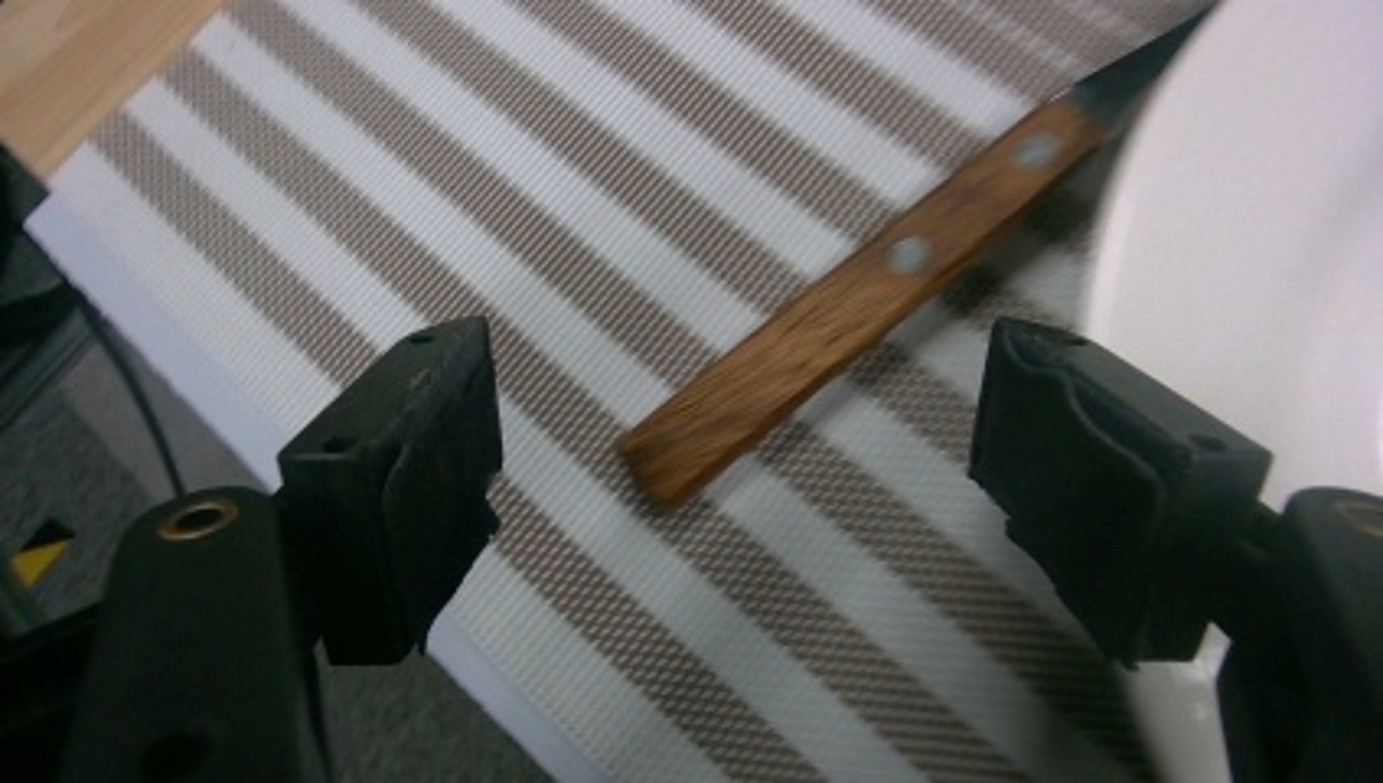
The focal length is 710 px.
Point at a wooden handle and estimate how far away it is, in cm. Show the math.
Location: (709, 425)
Edge pixels: (637, 481), (1088, 120)
Span in pixels = sqrt((1088 - 637)^2 + (481 - 120)^2) = 578 px
Actual span ≈ 11.2 cm
Depth = focal length * actual span / span in pixels = 710 * 11.2 / 578 = 13.8 cm
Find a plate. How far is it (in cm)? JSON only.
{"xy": [1237, 282], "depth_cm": 10.6}
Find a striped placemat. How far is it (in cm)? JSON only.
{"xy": [588, 171], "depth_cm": 15.7}
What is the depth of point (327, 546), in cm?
7.1
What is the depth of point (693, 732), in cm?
12.6
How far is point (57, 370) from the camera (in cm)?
91.3
